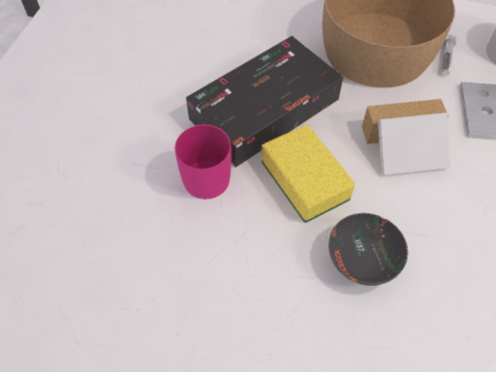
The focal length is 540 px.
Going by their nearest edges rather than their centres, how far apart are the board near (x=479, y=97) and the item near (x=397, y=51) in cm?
~5 cm.
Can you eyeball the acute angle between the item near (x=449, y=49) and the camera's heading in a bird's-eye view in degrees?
~16 degrees.
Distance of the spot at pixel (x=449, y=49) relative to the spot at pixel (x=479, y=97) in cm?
~9 cm.
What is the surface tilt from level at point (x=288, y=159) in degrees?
~0 degrees.
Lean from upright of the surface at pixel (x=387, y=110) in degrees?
~90 degrees.
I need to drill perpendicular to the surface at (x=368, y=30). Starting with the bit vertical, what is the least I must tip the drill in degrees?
~0 degrees.
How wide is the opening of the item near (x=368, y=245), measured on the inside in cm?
~9 cm.
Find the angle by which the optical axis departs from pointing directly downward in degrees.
~33 degrees.
